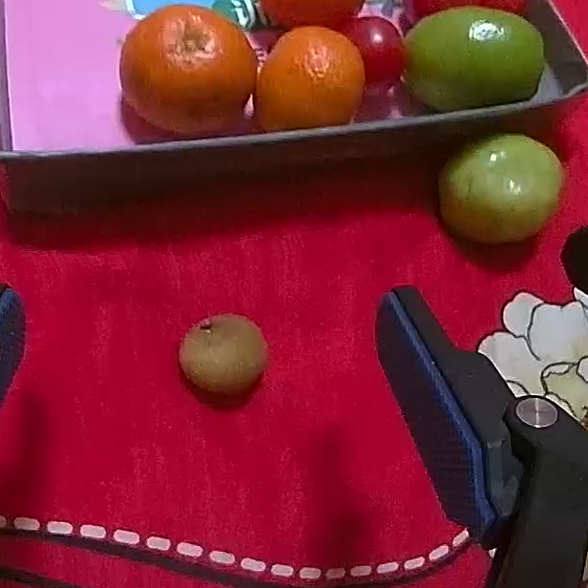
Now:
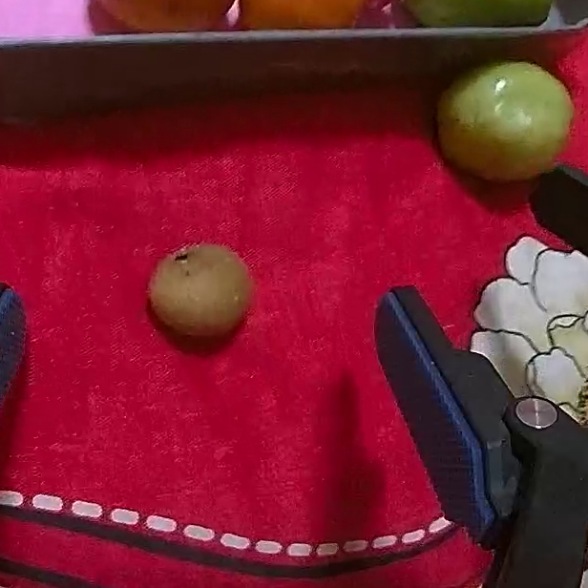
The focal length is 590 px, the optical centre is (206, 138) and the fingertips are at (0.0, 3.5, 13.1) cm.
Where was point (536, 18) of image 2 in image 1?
[526, 94]
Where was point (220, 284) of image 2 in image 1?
[239, 349]
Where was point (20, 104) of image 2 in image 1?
[65, 197]
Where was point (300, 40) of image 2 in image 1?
[304, 139]
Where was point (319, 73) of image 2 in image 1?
[324, 161]
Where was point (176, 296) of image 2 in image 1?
[201, 360]
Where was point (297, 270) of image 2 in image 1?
[308, 335]
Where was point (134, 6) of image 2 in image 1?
[160, 111]
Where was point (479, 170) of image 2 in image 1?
[475, 236]
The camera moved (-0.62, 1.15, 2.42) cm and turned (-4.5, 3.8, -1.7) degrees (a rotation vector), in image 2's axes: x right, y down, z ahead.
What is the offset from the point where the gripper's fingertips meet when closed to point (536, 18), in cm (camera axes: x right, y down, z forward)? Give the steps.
Match in image 1: (526, 94)
Lens distortion: too large to triangulate
Depth: about 16.8 cm
Right of the camera: about 10.8 cm
Down from the camera: about -3.9 cm
From the fingertips = (right, down, depth) - fingertips = (10.8, -3.9, 16.8) - (0.0, 3.5, 13.1) = (10.8, -7.4, 3.7) cm
Between the fingers? no
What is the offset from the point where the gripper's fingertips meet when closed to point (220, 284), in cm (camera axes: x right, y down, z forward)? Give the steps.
Match in image 1: (239, 349)
Lens distortion: small
With the camera's turn undone = (239, 349) rotated by (4.5, -3.8, 1.7) degrees = (194, 298)
Parallax in x = 194 - 220 = -26 px
Pixels from centre = 194 - 206 = -12 px
Depth = (focal length * move right - pixels from centre * move ahead) / parallax = (590 * (-0.62) - (-12) * 2.42) / (-26) = (-365.8 - (-29.04)) / (-26) = -336.76 / (-26) = 13.0 cm
Right of the camera = (x - centre x) * depth / focal length = (220 - 206) * 13.0 / 590 = 0.3 cm
Down from the camera = (y - centre y) * depth / focal length = (284 - 138) * 13.0 / 590 = 3.2 cm
From the fingertips = (right, down, depth) - fingertips = (0.3, 3.2, 13.0) - (0.0, 3.5, 13.1) = (0.3, -0.3, -0.1) cm
Between the fingers? yes
